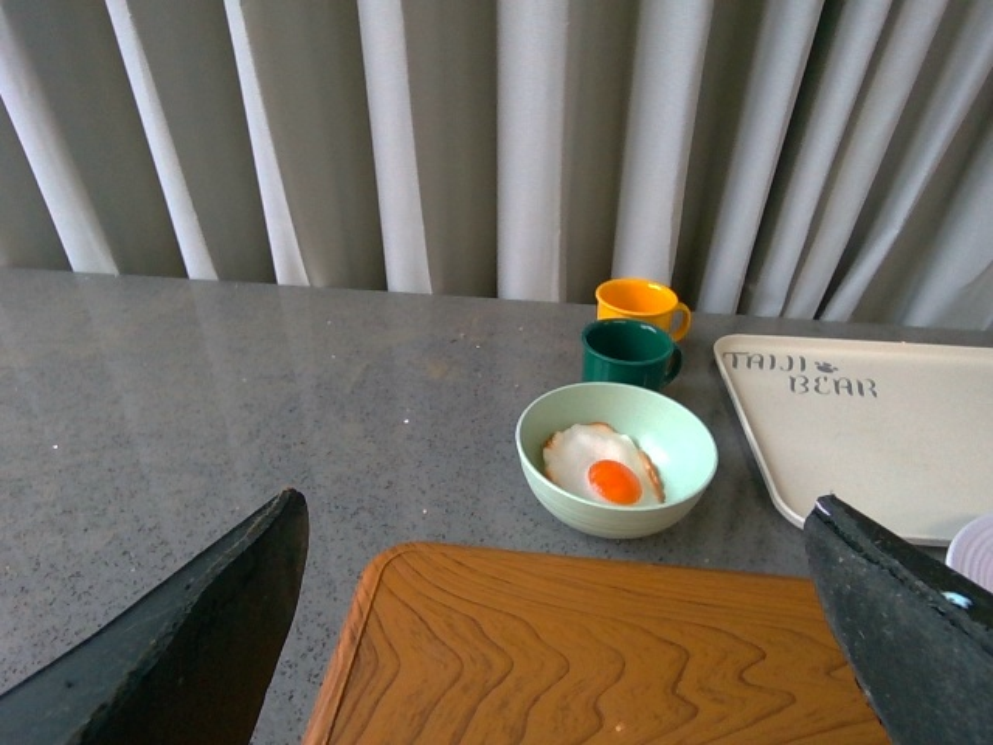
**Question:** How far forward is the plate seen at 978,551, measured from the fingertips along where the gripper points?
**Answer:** 201 millimeters.

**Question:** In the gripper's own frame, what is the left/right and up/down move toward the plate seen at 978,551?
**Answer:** 293 millimeters to the right, then 214 millimeters down.

